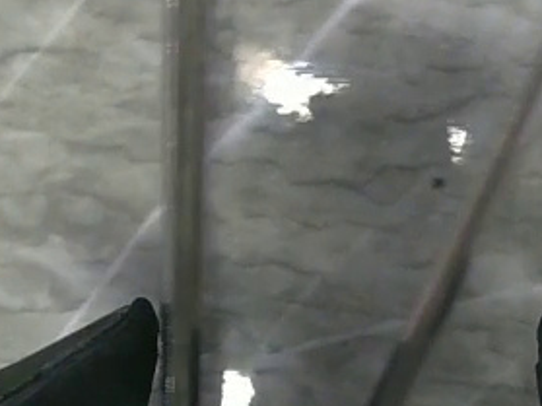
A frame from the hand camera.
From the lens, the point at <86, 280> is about 6.5 in away.
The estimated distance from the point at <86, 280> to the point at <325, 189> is 2.1 in.
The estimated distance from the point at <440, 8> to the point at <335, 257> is 2.1 in.
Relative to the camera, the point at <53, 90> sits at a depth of 6.4 in.
